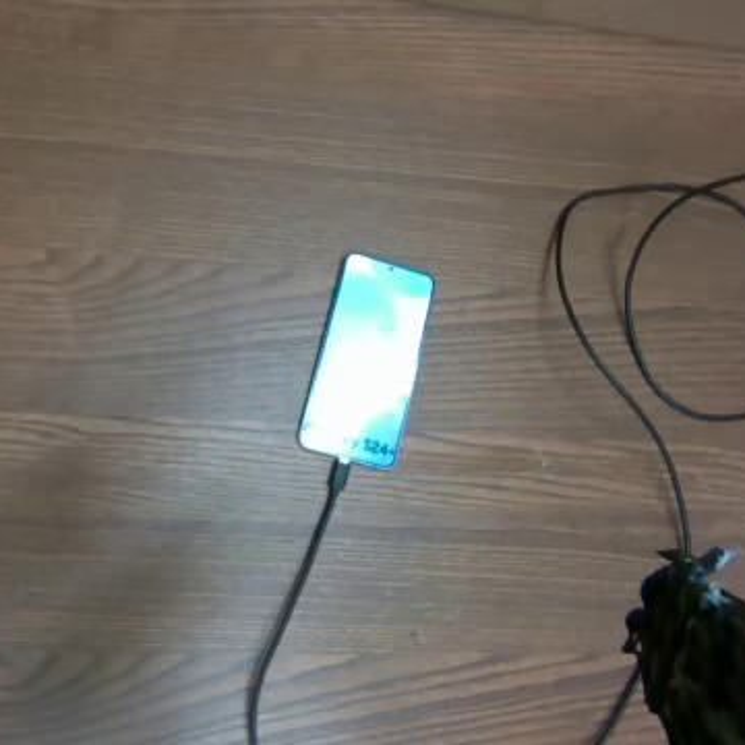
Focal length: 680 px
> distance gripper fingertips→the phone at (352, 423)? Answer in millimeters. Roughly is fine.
413
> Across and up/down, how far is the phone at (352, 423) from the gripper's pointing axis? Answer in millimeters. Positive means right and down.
55, 183
